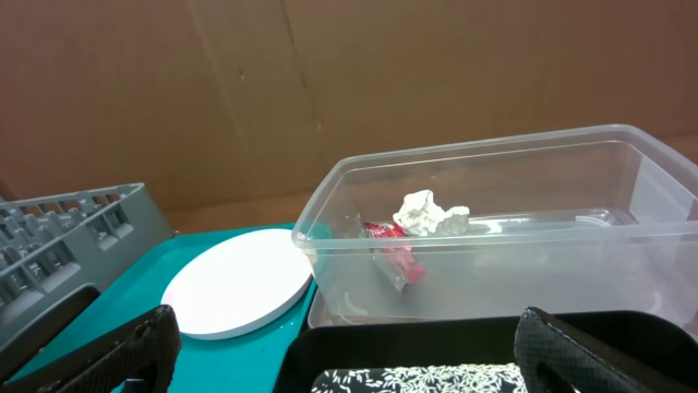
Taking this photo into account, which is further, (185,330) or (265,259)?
(265,259)

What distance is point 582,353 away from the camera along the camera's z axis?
0.225ft

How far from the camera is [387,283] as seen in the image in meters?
0.306

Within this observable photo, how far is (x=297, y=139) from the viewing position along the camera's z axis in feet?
2.039

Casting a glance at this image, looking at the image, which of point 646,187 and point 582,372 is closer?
point 582,372

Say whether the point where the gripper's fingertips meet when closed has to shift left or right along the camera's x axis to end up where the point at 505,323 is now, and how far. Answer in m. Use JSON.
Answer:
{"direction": "right", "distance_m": 0.117}

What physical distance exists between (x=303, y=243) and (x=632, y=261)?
0.237 m

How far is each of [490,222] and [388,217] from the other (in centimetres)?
12.4

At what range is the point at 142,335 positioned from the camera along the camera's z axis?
0.258ft

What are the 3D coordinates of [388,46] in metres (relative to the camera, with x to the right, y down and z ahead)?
(0.065, -0.224, 0.531)

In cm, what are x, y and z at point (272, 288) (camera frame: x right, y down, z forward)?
(-8.5, 10.8, 40.7)

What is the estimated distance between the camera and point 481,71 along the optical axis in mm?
531

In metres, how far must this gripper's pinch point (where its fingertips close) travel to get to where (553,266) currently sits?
0.215

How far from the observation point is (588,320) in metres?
0.244

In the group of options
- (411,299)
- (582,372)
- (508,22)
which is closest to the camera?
(582,372)

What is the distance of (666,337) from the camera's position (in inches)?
8.93

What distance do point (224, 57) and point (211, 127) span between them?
0.418 ft

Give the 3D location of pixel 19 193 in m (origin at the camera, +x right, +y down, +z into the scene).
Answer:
(-0.732, -0.003, 0.785)

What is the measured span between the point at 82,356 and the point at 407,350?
25.3cm

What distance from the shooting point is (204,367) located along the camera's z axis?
0.331 m

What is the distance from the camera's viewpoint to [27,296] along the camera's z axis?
1.341 ft

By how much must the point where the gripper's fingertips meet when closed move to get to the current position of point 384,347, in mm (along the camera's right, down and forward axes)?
(31, 87, 187)

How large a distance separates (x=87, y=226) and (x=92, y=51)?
0.321 m

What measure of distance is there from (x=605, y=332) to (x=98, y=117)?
806 millimetres

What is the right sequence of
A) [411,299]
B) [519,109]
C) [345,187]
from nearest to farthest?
[411,299]
[345,187]
[519,109]

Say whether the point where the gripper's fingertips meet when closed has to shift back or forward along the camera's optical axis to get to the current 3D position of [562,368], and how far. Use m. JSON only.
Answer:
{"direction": "back", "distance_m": 0.019}

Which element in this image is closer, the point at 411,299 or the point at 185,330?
the point at 411,299
